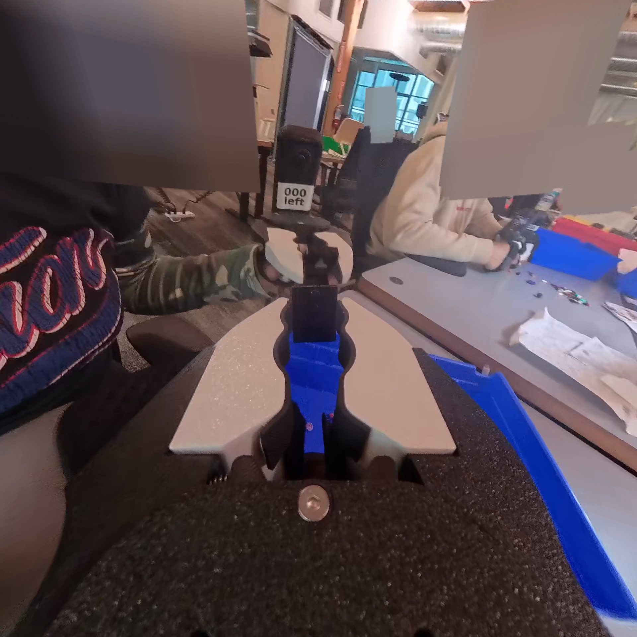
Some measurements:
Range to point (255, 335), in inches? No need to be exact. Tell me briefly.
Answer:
Along the camera's viewing axis, point (255, 335) is 4 inches out.
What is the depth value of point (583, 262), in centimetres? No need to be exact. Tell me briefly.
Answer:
In camera coordinates, point (583, 262) has a depth of 101 centimetres.
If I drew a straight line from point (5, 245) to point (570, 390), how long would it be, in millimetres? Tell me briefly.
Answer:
In the real scene, point (5, 245) and point (570, 390) are separated by 729 millimetres, point to point.
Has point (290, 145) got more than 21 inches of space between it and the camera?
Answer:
nope
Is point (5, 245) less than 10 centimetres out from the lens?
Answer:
nope
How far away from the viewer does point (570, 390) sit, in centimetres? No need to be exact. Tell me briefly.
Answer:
The z-distance from the camera to point (570, 390) is 46 centimetres.
